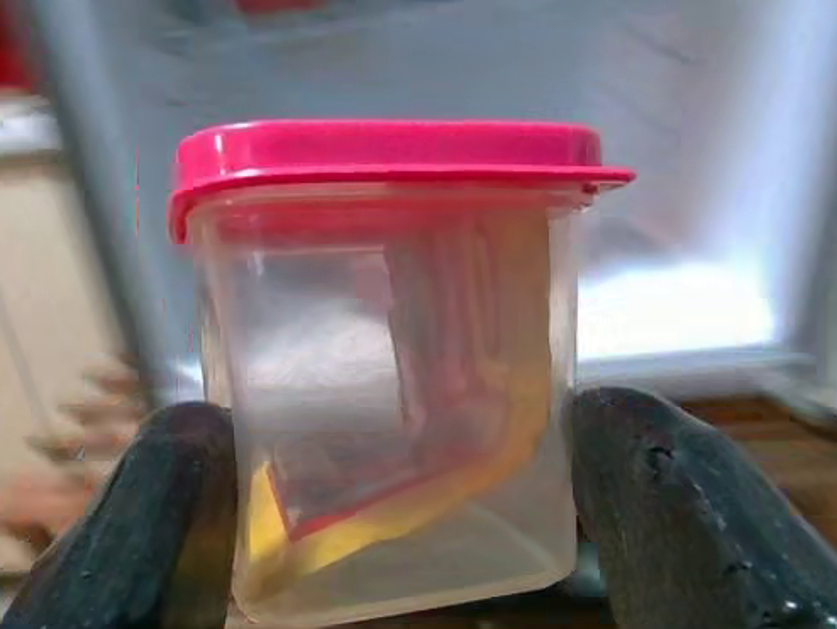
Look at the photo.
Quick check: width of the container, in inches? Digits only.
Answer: 2.2
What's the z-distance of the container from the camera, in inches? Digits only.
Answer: 4.1
